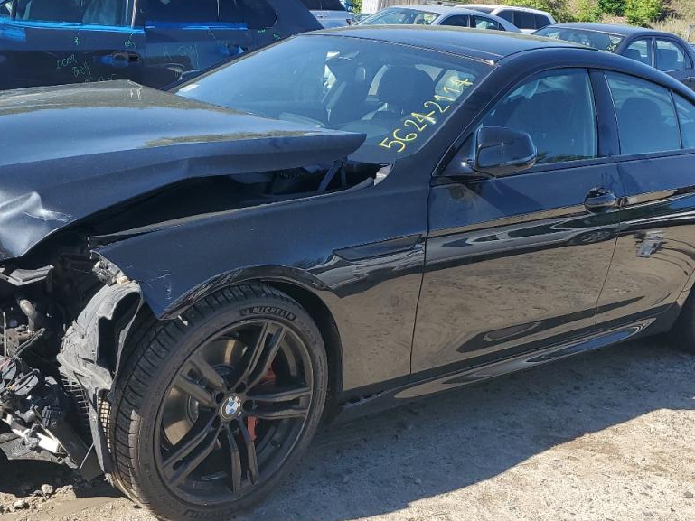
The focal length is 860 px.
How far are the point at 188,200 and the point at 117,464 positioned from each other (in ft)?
2.96

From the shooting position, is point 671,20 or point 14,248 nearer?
point 14,248

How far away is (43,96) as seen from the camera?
3.70 metres

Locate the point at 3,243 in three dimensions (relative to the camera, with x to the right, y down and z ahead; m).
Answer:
(-1.02, -0.05, 2.49)

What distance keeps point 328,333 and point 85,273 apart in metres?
0.92

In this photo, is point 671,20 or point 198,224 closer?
point 198,224

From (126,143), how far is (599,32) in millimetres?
10688

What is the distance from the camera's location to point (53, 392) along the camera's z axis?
2528mm

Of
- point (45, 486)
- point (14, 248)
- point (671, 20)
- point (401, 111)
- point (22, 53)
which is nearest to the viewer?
point (14, 248)

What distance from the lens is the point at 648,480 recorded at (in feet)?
12.4

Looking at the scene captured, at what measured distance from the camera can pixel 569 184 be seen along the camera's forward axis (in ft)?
12.9

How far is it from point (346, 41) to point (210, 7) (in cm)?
324

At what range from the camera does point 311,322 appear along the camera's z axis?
9.86 ft

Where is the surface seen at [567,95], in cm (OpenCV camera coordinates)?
(101, -77, 409)

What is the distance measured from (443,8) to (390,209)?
14.0 meters

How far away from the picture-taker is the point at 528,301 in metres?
3.85

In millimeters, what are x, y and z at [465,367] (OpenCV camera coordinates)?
(502, 459, 3693)

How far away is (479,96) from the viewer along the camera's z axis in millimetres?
3650

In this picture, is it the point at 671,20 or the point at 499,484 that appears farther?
the point at 671,20

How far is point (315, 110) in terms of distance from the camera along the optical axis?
3.83 m

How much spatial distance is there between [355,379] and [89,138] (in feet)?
4.31

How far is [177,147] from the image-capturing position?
9.37 ft

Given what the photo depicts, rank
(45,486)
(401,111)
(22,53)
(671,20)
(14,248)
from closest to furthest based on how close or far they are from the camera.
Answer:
(14,248)
(45,486)
(401,111)
(22,53)
(671,20)
